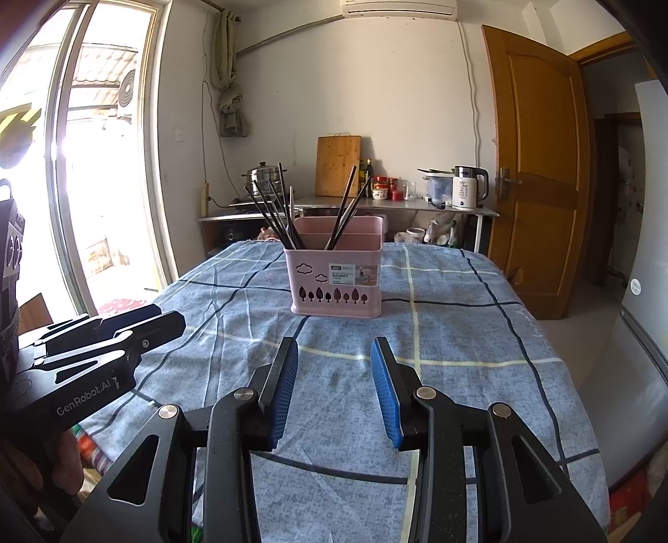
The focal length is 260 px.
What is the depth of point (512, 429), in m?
0.053
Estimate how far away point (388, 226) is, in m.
1.737
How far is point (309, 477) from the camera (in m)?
0.174
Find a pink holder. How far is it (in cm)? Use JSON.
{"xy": [339, 281], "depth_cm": 38.8}
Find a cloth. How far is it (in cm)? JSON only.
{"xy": [335, 479], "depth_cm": 17.1}
